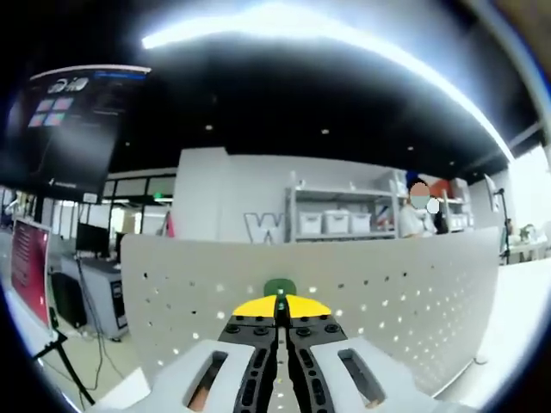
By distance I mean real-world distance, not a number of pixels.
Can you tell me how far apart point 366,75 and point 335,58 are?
432 millimetres

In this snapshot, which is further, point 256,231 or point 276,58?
point 256,231

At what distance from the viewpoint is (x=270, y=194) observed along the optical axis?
275.1 centimetres

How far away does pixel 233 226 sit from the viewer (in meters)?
2.59

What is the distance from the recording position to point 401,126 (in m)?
2.13

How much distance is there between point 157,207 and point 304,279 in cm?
377.2

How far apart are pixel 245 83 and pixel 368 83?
1.43m

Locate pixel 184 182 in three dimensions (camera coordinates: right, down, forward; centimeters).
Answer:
(-141.9, -42.5, 250.9)

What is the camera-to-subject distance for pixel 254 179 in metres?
2.77

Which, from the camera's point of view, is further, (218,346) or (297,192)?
(297,192)

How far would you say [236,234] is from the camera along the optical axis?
2575mm

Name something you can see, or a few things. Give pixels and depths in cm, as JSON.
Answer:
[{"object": "pegboard", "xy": [387, 292], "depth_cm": 14.3}, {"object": "green hook", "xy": [280, 286], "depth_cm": 12.5}]

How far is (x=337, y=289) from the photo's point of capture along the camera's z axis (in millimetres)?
142

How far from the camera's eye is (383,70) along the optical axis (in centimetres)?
134.7

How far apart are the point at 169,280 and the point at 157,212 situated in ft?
12.08

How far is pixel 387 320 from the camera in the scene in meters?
0.14

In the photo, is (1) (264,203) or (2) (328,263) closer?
(2) (328,263)

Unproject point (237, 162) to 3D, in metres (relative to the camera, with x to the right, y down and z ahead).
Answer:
(-0.654, -0.777, 2.808)
